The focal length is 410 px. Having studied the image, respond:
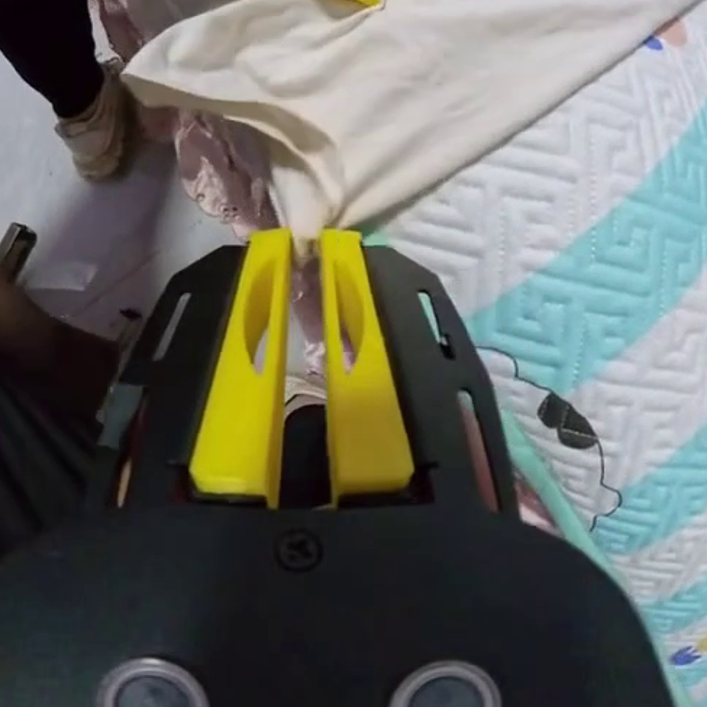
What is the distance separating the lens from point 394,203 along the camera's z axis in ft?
0.588

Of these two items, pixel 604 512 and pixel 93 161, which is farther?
pixel 93 161

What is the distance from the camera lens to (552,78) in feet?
0.526

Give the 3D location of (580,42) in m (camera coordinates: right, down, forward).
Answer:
(0.128, -0.152, 0.156)

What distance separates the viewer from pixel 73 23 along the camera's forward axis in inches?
12.22

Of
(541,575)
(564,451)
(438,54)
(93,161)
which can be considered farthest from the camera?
(93,161)

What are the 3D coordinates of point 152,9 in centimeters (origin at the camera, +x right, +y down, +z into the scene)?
(-12.1, -20.2, 16.7)

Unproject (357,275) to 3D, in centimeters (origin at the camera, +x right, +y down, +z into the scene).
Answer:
(0.1, -1.9, 9.9)

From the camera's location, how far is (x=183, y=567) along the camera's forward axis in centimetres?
5.0

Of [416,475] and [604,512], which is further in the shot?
[604,512]

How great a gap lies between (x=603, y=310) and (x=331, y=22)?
0.194 metres

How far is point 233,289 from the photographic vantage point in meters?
0.094

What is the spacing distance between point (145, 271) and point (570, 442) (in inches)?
28.09

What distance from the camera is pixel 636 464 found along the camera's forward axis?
0.209 m

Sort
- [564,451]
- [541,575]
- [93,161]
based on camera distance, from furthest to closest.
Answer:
[93,161] > [564,451] > [541,575]

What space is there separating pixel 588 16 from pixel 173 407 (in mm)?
262

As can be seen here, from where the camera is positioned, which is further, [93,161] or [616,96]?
[93,161]

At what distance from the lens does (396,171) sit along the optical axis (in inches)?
6.64

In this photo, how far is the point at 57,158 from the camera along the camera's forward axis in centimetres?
60.8

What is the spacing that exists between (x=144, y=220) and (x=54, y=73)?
323 mm

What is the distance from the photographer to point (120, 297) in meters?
0.691

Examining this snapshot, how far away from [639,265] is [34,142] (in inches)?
38.23

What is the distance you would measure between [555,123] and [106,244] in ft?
2.508
